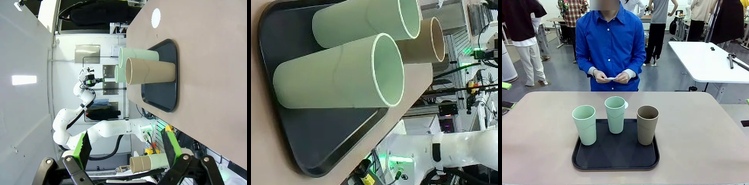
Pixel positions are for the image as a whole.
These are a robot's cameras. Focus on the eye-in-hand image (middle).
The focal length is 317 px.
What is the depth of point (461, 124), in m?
2.686
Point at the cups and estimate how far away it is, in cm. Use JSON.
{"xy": [356, 19], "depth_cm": 44.7}
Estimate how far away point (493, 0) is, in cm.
241.2
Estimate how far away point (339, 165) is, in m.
0.507
